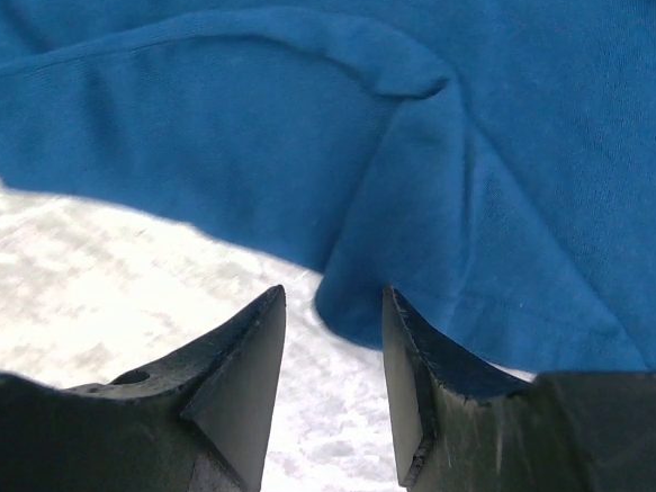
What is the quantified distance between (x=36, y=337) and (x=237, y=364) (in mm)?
146

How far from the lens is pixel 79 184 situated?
15.5 centimetres

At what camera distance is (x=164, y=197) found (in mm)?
160

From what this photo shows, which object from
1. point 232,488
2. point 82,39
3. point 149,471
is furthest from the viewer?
point 82,39

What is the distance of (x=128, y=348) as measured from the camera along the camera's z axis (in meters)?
0.196

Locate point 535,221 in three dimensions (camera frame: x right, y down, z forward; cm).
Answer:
(8.1, -1.0, 17.0)

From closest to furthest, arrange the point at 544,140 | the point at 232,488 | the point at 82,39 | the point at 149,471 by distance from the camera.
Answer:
1. the point at 149,471
2. the point at 232,488
3. the point at 82,39
4. the point at 544,140

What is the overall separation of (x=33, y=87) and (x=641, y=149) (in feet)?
0.672

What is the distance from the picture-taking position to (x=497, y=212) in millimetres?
167

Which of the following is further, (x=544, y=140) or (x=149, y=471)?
(x=544, y=140)

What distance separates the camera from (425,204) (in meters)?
0.161

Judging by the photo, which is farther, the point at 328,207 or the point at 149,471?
the point at 328,207

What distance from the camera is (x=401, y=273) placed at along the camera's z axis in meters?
0.173

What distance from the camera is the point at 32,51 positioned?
5.21 inches

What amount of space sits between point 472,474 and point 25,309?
0.192 metres

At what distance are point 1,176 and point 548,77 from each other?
18.5 cm

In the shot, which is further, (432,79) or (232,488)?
(432,79)

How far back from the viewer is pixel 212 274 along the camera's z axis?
0.179 meters

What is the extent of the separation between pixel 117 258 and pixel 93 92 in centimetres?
6.3

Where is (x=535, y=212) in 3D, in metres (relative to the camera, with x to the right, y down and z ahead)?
(0.080, -0.013, 0.168)

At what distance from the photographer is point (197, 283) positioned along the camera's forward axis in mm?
181

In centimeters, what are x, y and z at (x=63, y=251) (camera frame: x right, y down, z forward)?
(-10.0, 0.2, 17.2)
